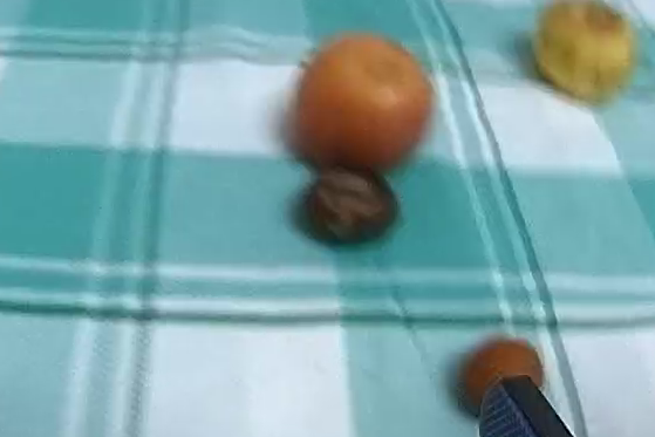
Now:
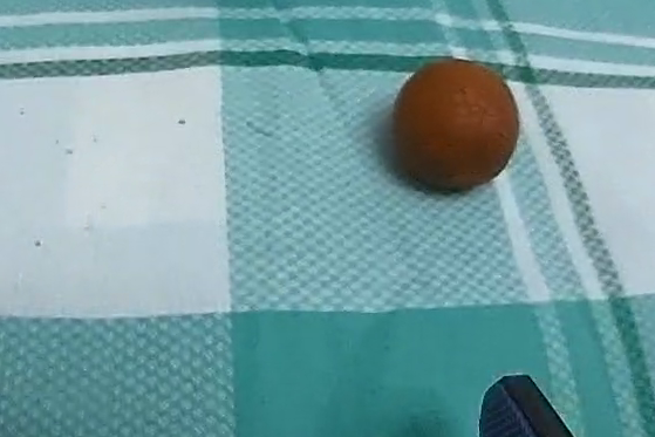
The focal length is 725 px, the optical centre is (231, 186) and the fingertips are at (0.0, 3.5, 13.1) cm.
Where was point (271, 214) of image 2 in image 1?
out of view
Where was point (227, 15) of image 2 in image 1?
[345, 278]
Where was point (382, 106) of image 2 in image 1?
[453, 357]
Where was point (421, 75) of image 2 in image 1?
[480, 336]
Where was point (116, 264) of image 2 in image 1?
out of view
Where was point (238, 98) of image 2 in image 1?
[356, 352]
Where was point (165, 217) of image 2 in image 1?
out of view
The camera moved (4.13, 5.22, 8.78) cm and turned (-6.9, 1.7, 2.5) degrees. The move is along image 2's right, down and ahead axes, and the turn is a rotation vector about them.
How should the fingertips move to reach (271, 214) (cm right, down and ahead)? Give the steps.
Same point in image 1: out of view, so can't triangulate
Depth ≈ 17.0 cm
Right of the camera = (x − centre x) × depth ÷ focal length = (271 − 231) × 17.0 ÷ 725 = 0.9 cm
Down from the camera = (y − centre y) × depth ÷ focal length = (214 − 186) × 17.0 ÷ 725 = 0.7 cm
From the fingertips = (right, down, depth) − fingertips = (0.9, 0.7, 17.0) − (0.0, 3.5, 13.1) = (0.9, -2.8, 3.9) cm
Would the fingertips close on that exact spot? no
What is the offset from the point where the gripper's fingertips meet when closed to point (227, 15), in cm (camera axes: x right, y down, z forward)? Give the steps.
Same point in image 1: (345, 278)
Lens distortion: small
Without the rotation = (345, 278) rotated by (6.9, -1.7, -2.5) degrees = (324, 185)
Parallax in y = 185 − 15 = 170 px
Pixels from centre = 185 − 186 = -1 px
Depth = (focal length × move down − pixels from centre × move ahead) ÷ parallax = (725 × 5.22 − (-1) × 8.78) ÷ 170 = (3784.5 − (-8.78)) ÷ 170 = 3793.28 ÷ 170 = 22.3 cm
Right of the camera = (x − centre x) × depth ÷ focal length = (227 − 231) × 22.3 ÷ 725 = -0.1 cm
Down from the camera = (y − centre y) × depth ÷ focal length = (15 − 186) × 22.3 ÷ 725 = -5.3 cm
From the fingertips = (right, down, depth) − fingertips = (-0.1, -5.3, 22.3) − (0.0, 3.5, 13.1) = (-0.1, -8.8, 9.2) cm
Would the fingertips close on that exact spot? no
